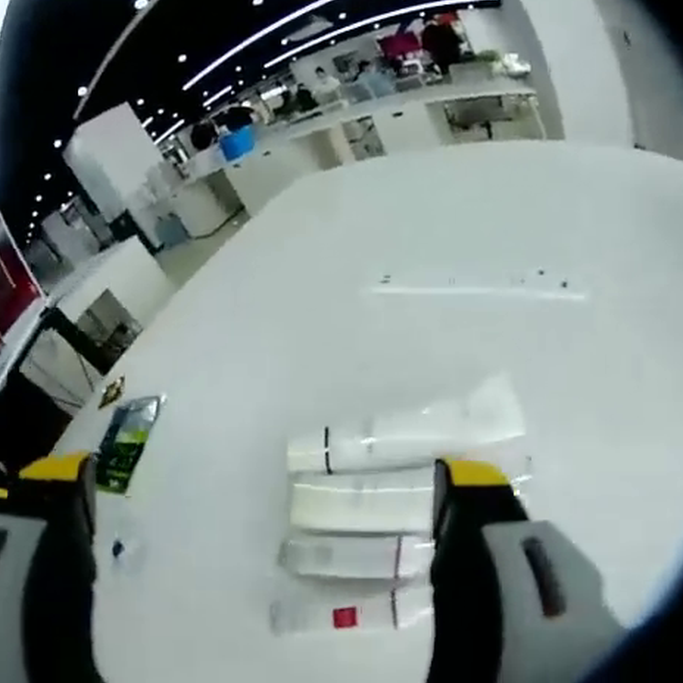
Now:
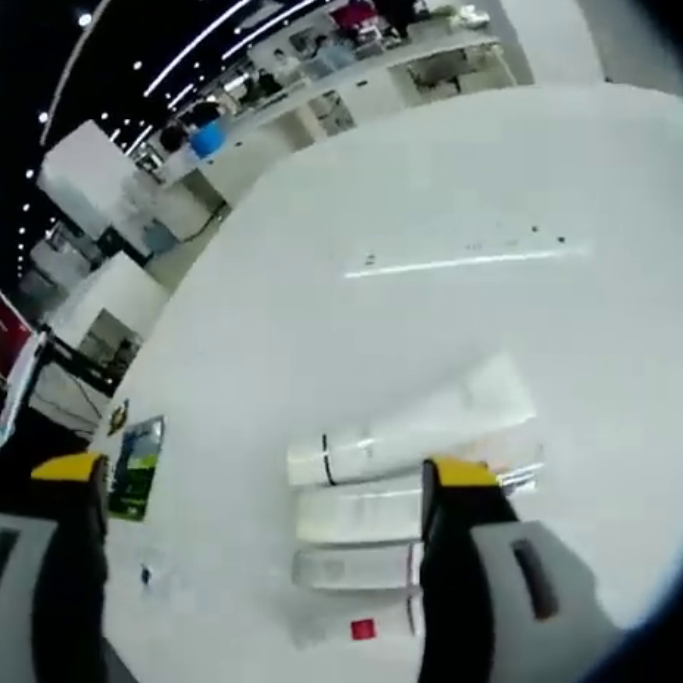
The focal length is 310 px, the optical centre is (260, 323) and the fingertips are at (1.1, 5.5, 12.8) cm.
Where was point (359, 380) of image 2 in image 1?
[360, 381]
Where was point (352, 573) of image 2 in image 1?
[340, 561]
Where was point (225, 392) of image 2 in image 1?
[224, 377]
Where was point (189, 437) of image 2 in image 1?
[184, 421]
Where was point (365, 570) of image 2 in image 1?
[353, 559]
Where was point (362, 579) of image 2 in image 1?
[350, 567]
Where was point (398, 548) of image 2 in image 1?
[387, 539]
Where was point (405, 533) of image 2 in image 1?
[397, 523]
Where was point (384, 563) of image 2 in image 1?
[373, 553]
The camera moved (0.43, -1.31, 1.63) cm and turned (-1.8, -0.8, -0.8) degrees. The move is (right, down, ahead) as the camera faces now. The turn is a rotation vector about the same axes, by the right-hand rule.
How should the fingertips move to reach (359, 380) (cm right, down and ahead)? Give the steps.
Match in image 1: (360, 381)
Lens distortion: small
Corrected for the turn = (360, 381) rotated by (1.8, 0.8, 0.8) degrees = (363, 373)
Shift in y = 373 - 380 = -7 px, too small to triangulate
Estimated depth ≈ 29.3 cm
Right of the camera ≈ 9.8 cm
Down from the camera ≈ 5.7 cm
From the fingertips = (right, down, depth) - fingertips = (9.8, 5.7, 29.3) - (1.1, 5.5, 12.8) = (8.7, 0.2, 16.5) cm
Between the fingers? no
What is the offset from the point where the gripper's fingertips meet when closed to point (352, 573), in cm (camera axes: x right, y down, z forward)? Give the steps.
Match in image 1: (340, 561)
Lens distortion: too large to triangulate
Estimated depth ≈ 14.0 cm
Right of the camera ≈ 5.7 cm
Down from the camera ≈ 15.7 cm
From the fingertips = (right, down, depth) - fingertips = (5.7, 15.7, 14.0) - (1.1, 5.5, 12.8) = (4.6, 10.2, 1.2) cm
Between the fingers? no
